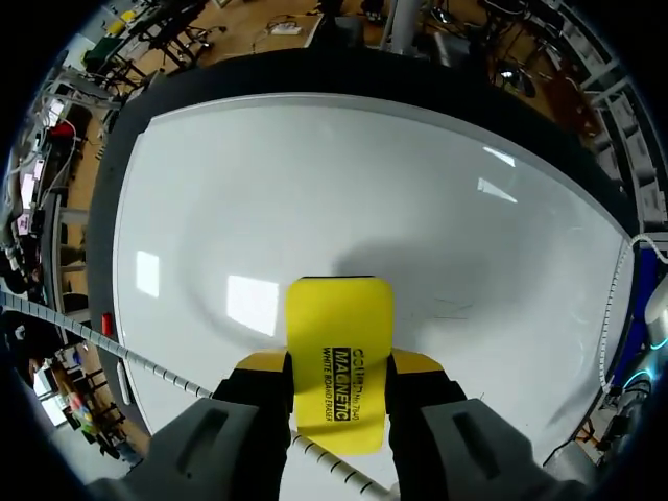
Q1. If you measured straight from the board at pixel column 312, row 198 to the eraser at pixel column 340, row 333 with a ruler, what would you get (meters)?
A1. 0.097m

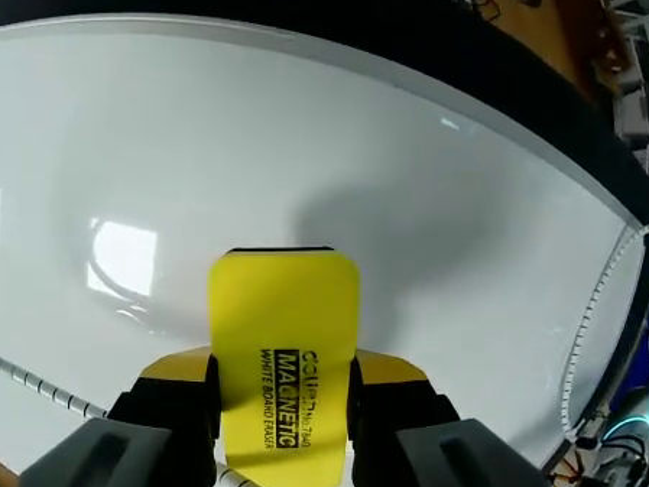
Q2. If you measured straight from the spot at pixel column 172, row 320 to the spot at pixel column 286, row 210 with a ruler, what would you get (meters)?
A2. 0.097m

